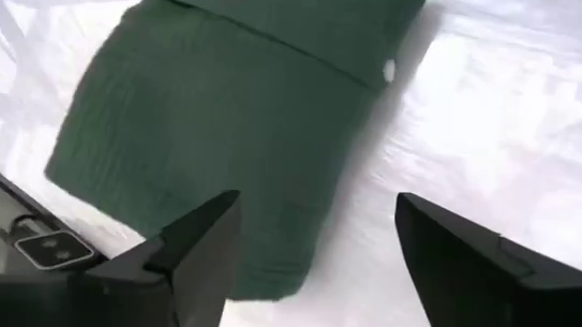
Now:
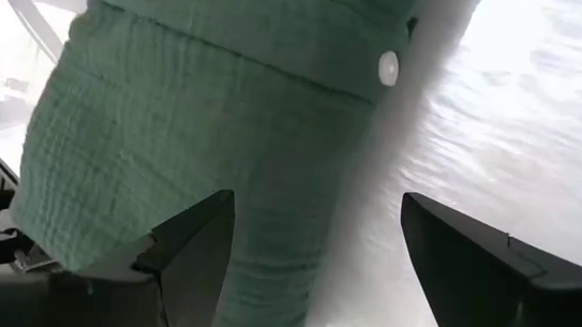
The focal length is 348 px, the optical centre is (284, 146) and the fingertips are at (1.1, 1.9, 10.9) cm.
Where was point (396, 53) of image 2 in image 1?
[394, 61]
